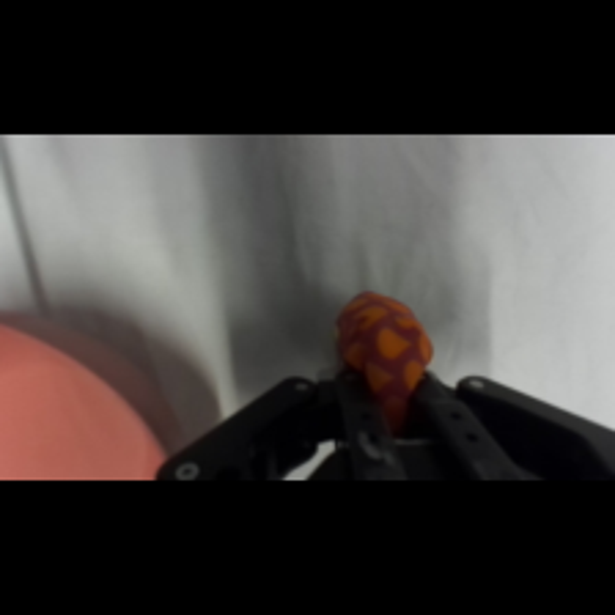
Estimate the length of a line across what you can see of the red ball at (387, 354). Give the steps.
Real span ≈ 2.8 cm
Opposite edges: (360, 375), (421, 329)
Apparent span = sqrt((421 - 360)^2 + (375 - 329)^2) = 76 px
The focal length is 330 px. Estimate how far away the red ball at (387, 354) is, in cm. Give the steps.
Distance = focal length * real span / apparent span = 330 * 2.8 / 76 = 12.2 cm
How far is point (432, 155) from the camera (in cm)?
15.6
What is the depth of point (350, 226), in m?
0.159
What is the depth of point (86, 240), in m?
0.155
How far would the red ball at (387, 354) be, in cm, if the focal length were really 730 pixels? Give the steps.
Distance = focal length * real span / apparent span = 730 * 2.8 / 76 = 26.9 cm
